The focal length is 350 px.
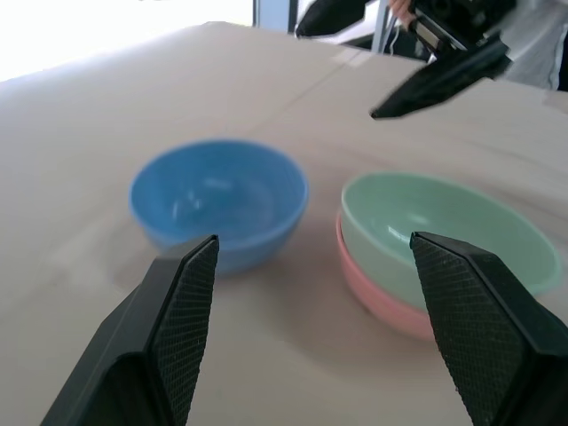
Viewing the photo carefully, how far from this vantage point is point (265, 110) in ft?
1.596

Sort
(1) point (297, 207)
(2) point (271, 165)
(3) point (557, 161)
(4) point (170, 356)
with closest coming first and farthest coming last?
(4) point (170, 356), (1) point (297, 207), (2) point (271, 165), (3) point (557, 161)

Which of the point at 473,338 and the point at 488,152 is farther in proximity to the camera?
the point at 488,152

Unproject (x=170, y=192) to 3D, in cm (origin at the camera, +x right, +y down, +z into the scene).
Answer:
(-9.6, -1.9, 29.6)

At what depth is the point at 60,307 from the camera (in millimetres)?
241

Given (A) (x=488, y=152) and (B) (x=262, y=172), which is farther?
(A) (x=488, y=152)

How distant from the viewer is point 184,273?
0.074 m

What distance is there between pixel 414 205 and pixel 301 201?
0.096 metres

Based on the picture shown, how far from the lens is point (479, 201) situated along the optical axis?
25.9 centimetres

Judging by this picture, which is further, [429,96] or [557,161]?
[557,161]

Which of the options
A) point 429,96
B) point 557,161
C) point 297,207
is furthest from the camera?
point 557,161

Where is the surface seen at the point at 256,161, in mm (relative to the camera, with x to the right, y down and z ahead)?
(-25, -49, 322)

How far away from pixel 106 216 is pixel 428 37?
28.8cm

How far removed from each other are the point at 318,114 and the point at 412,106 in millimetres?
305

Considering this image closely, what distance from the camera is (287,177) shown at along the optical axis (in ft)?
0.996

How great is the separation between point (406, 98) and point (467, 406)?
0.518 ft

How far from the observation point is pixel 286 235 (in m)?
0.250

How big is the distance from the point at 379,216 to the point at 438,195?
0.050 metres

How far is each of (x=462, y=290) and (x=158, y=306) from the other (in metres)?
0.063

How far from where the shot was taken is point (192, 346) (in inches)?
3.03

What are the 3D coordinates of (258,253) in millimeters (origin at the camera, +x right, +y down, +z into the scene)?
(-18, 27, 246)

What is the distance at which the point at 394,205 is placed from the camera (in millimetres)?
283

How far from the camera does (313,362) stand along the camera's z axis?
219mm
